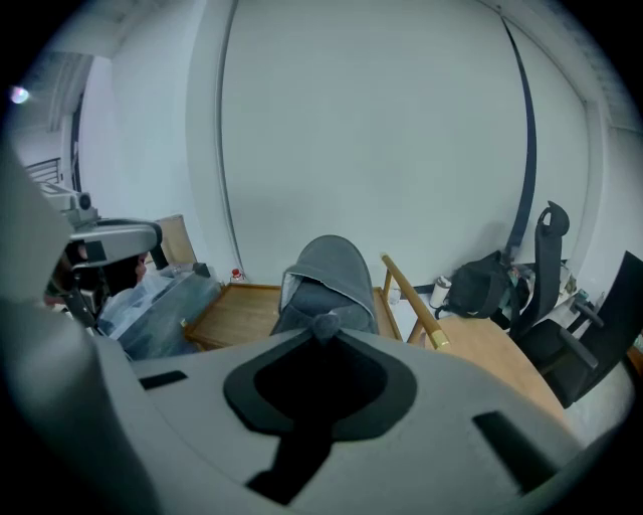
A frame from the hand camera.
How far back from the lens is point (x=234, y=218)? Approximately 646 mm.
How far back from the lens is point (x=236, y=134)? Approximately 492 mm.
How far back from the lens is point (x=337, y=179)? Approximately 577 mm.
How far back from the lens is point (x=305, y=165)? Approximately 555 mm.
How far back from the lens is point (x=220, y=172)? Approximately 550 mm.
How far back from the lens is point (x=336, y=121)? Approximately 476 mm.
